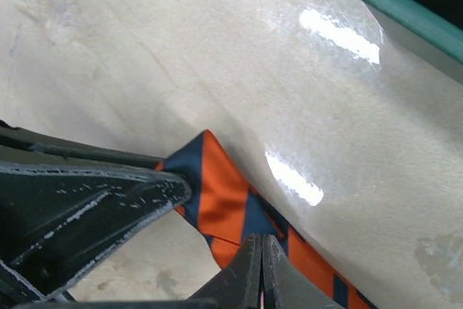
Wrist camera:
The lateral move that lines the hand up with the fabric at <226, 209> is 2 centimetres to the left.
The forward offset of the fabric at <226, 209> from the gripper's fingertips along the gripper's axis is 3 centimetres.
